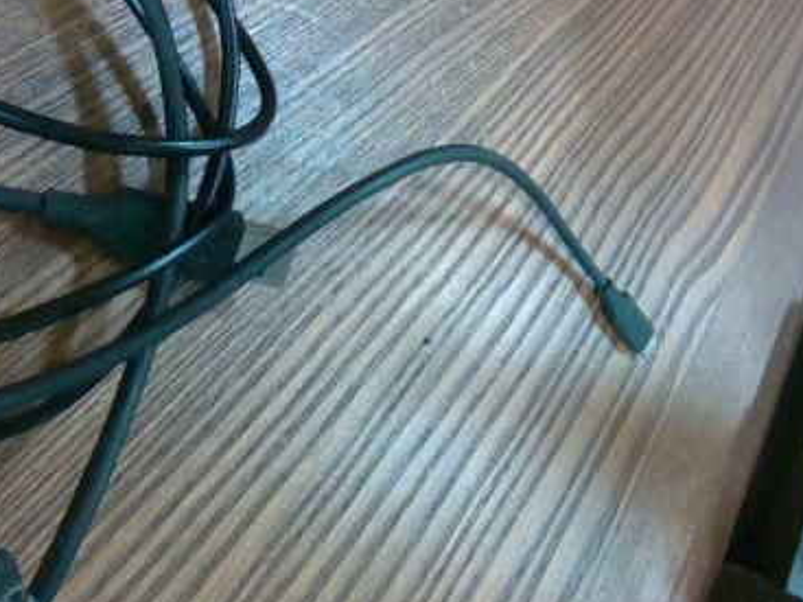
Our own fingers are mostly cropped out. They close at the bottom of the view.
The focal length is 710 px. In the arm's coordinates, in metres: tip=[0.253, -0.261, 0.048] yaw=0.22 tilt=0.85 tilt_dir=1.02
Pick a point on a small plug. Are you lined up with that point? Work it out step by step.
Small plug: at (626, 320)
Going straight down, the gripper lands at: (170, 532)
Offset right in the picture ≈ 0.172 m
Offset up in the picture ≈ 0.061 m
Picture right, in the arm's axes = (cos(yaw), sin(yaw)) = (cos(0.22), sin(0.22)) = (0.976, 0.218)
Picture up, in the arm's axes = (-sin(yaw), cos(yaw)) = (-0.218, 0.976)
Move = offset right × picture right + offset up × picture up = 0.172 × (0.976, 0.218) + 0.061 × (-0.218, 0.976) = (0.155, 0.097) m
New position = tip + move = (0.253, -0.261) + (0.155, 0.097) = (0.408, -0.164) m
Length of the move = √(0.155² + 0.097²) = 0.183 m
Lined up (within 0.02 m)? 0.183 ≥ 0.02, so no
